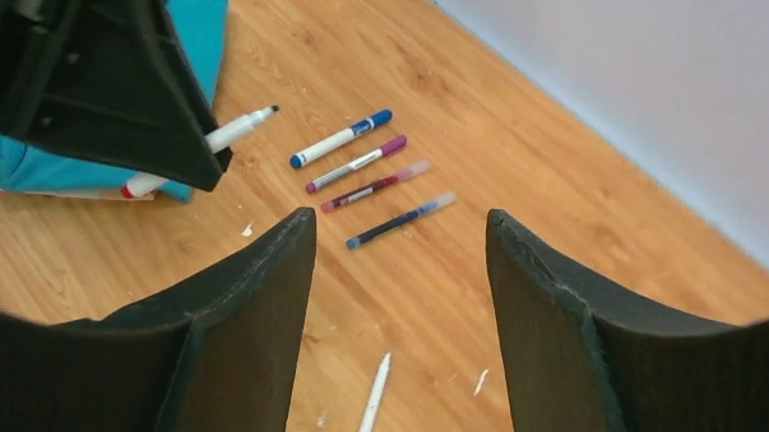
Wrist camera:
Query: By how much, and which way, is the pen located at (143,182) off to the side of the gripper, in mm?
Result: Should be 117 mm to the left.
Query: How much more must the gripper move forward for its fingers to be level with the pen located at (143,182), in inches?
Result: 2.3 in in the pointing direction.
